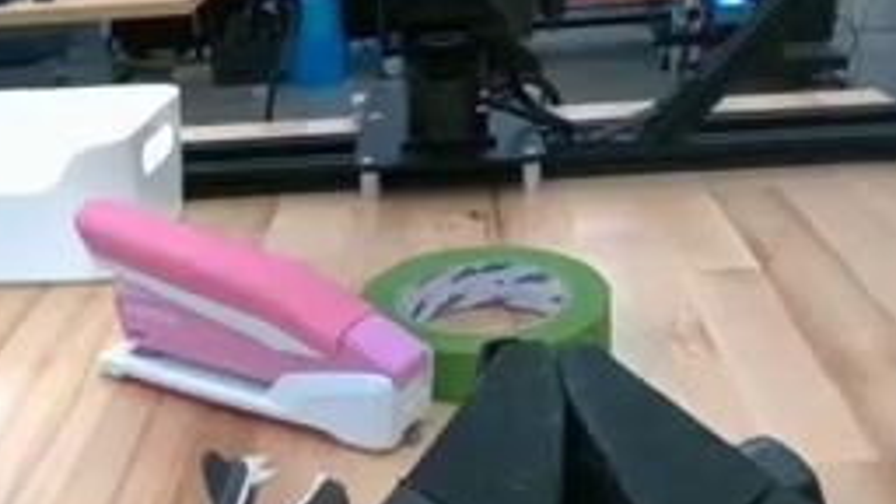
Tapping the pink stapler on its left edge sends it which way, away from the centre or toward the centre of the image? toward the centre
Would the centre of the photo get closer to the pink stapler if the pink stapler were nudged slightly leftward? no
